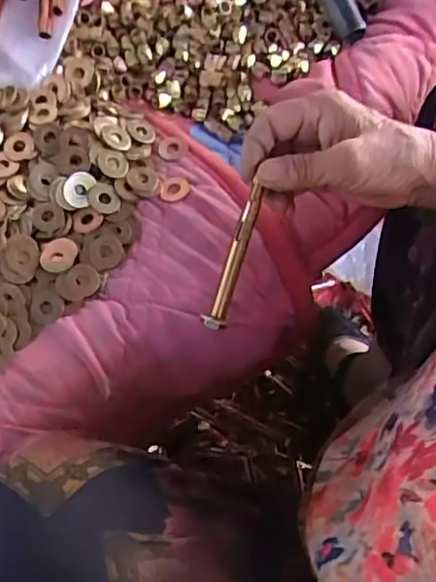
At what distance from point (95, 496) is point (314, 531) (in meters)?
0.134

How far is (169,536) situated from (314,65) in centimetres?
39.8

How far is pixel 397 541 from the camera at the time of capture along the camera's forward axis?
283 mm

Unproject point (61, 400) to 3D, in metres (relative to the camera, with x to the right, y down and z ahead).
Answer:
(-0.112, 0.078, 0.432)

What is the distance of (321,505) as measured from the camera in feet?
1.258

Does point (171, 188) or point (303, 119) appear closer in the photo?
point (303, 119)

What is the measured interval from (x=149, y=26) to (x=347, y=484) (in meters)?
0.408

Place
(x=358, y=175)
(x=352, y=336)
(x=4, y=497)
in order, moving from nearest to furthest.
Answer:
(x=4, y=497)
(x=358, y=175)
(x=352, y=336)

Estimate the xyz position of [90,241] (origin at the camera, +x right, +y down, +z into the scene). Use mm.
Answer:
(-97, -37, 467)

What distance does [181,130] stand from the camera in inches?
20.75

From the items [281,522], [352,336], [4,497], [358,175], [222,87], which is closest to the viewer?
[4,497]

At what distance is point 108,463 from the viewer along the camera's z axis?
354 mm

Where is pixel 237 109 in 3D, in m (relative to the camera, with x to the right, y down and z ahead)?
(0.016, -0.155, 0.535)

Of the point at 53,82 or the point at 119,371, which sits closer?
the point at 119,371

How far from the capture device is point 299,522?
435 millimetres

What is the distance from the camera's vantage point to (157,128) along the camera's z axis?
1.714 ft

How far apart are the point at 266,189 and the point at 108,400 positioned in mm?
194

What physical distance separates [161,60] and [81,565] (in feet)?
1.348

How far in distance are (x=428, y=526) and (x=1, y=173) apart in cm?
39.2

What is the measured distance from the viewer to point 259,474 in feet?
2.355

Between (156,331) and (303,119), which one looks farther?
(156,331)

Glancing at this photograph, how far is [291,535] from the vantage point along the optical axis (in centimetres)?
42.9

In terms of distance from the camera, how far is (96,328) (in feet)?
1.462
